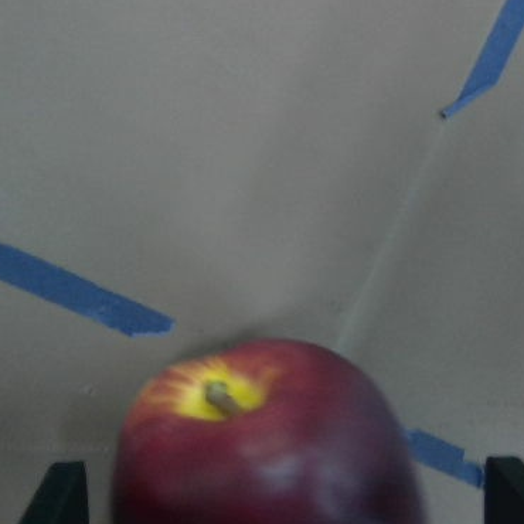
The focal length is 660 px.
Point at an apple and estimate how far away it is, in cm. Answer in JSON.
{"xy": [269, 476], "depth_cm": 16.6}
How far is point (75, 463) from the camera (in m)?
0.142
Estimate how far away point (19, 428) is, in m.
0.188
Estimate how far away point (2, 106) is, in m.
0.181
